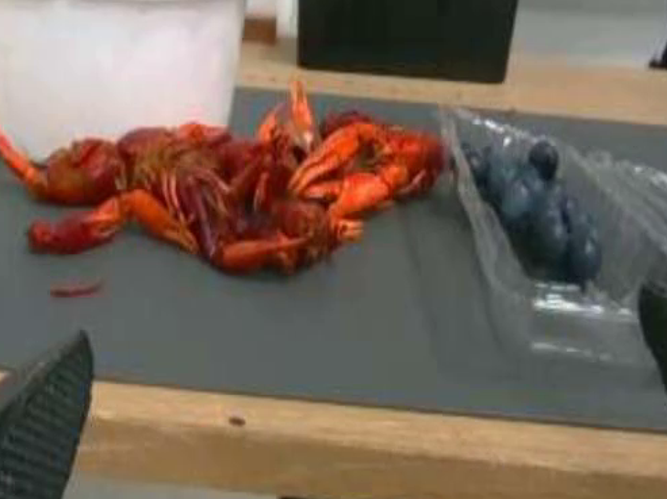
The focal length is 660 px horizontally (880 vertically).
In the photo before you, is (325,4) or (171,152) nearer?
(171,152)

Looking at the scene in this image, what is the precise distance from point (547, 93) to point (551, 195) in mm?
356

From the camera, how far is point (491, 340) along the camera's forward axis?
30.9 cm

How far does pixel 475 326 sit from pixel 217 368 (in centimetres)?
12.4

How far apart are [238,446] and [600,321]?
0.154 m

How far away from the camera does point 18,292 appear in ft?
1.005

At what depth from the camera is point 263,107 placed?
584 millimetres

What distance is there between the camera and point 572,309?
11.10 inches

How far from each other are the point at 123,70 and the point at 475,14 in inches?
16.60

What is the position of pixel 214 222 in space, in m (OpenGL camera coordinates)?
(-0.063, 0.011, -0.349)

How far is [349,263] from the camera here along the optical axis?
1.170 ft

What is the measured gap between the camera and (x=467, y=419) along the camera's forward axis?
0.263m

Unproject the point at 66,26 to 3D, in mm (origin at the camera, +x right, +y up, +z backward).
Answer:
(-157, 99, -384)

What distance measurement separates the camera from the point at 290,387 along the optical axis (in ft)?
0.878

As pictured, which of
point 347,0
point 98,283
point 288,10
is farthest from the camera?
point 288,10

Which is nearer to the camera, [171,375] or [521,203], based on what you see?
[171,375]

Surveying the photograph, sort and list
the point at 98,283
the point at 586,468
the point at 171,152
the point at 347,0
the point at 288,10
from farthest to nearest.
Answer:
the point at 288,10, the point at 347,0, the point at 171,152, the point at 98,283, the point at 586,468

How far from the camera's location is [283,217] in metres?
0.352

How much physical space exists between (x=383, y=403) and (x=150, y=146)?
200mm

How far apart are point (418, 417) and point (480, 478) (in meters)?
0.029

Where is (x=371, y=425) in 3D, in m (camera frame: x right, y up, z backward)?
(0.014, -0.051, -0.256)

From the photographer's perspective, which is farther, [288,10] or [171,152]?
[288,10]

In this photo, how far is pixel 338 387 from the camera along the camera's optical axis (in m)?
0.271
